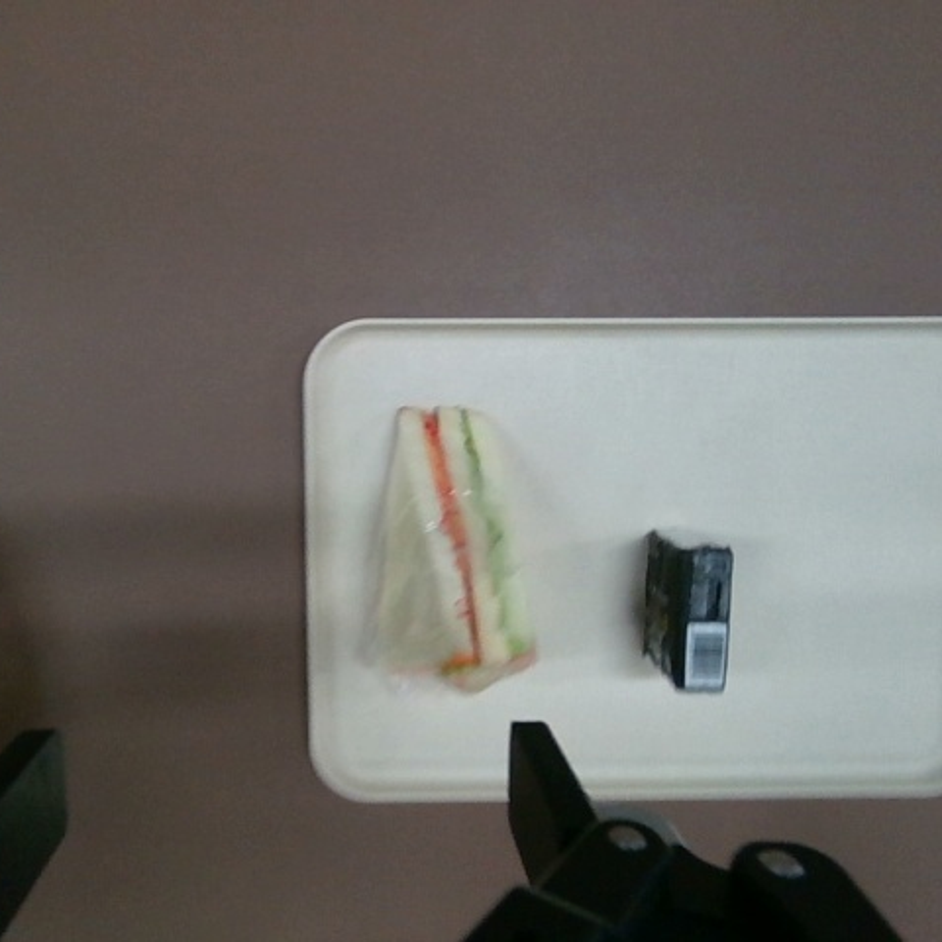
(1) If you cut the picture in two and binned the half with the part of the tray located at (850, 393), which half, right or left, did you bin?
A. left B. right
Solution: B
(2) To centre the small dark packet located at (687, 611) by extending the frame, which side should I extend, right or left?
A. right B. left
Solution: A
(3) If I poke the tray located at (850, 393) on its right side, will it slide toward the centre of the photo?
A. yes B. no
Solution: A
